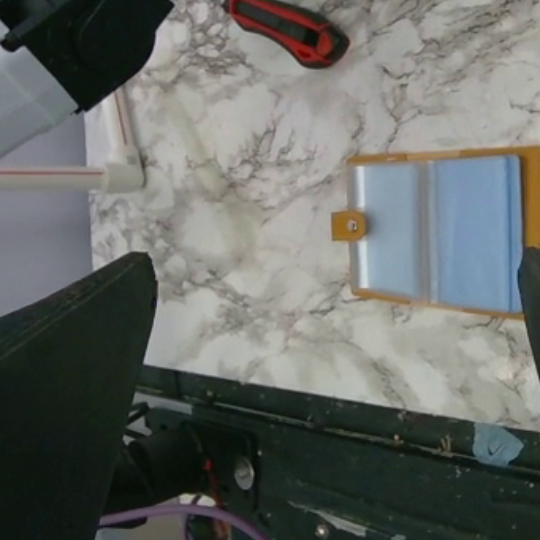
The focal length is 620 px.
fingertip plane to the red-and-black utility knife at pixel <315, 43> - 31 centimeters
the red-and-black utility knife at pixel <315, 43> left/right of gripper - left
